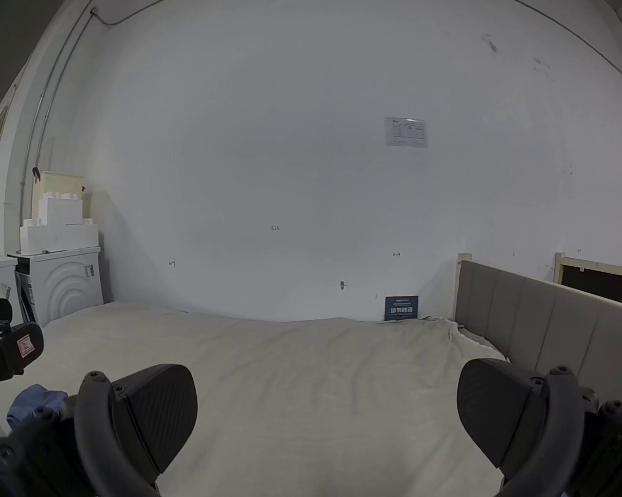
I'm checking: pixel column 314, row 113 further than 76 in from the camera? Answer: nope
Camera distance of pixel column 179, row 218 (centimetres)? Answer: Relative to the camera, pixel column 179, row 218 sits at a depth of 127.7 cm.
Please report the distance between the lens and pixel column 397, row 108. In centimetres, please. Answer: The range from the camera to pixel column 397, row 108 is 109.9 cm.
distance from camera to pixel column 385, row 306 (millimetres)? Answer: Relative to the camera, pixel column 385, row 306 sits at a depth of 1182 mm.
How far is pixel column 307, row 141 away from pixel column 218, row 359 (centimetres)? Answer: A straight line from pixel column 307, row 141 to pixel column 218, row 359 would be 105.9 cm long.
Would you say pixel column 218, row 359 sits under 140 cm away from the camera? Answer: yep
